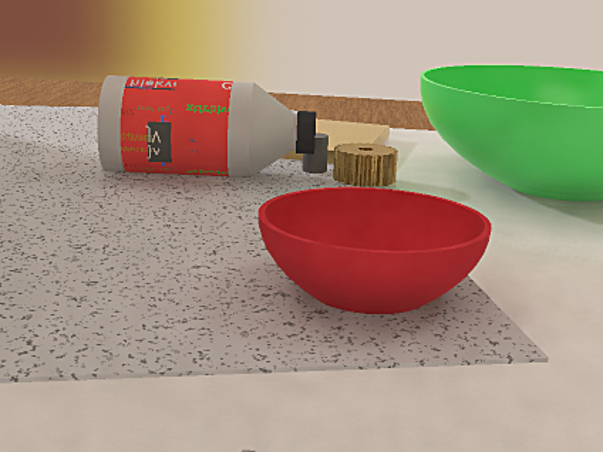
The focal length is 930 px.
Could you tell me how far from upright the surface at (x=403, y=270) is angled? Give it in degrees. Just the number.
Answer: 17
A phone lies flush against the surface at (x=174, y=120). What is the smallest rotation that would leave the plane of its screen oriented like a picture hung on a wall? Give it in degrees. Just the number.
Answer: 18
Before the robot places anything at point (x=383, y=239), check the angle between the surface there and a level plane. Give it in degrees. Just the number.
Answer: 49
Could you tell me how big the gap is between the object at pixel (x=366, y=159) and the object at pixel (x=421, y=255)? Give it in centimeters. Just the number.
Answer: 15
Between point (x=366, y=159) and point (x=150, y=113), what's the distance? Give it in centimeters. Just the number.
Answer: 15
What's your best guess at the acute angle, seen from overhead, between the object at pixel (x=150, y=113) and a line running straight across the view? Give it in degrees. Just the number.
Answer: 1
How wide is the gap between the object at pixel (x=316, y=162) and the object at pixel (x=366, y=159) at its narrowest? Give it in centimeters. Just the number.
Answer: 1
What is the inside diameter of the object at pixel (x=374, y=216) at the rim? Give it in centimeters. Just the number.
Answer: 10
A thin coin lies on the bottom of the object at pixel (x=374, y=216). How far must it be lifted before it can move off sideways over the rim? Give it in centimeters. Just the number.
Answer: 4
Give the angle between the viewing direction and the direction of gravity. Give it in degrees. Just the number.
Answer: 73
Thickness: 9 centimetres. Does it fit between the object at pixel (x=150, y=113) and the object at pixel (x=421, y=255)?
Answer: Yes
